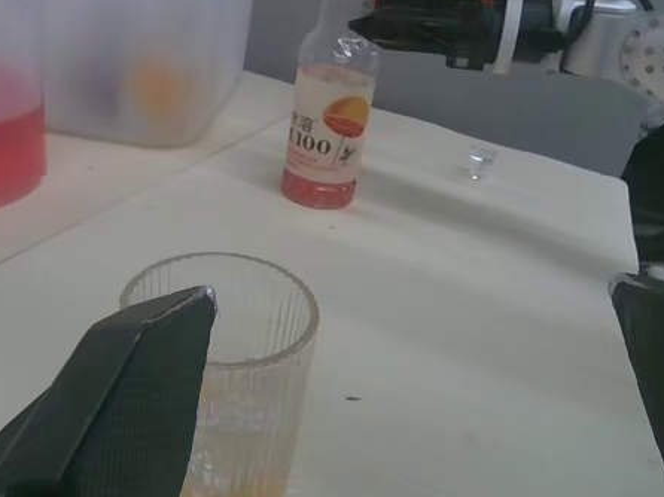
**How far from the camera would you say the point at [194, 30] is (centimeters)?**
around 49 cm

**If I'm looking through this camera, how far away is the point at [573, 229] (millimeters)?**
around 547 mm

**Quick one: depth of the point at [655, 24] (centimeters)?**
around 38 cm

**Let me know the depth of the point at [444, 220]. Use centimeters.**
around 52 cm

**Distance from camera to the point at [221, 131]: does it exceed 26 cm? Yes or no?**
yes

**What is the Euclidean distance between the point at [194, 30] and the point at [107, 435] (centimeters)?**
around 48 cm

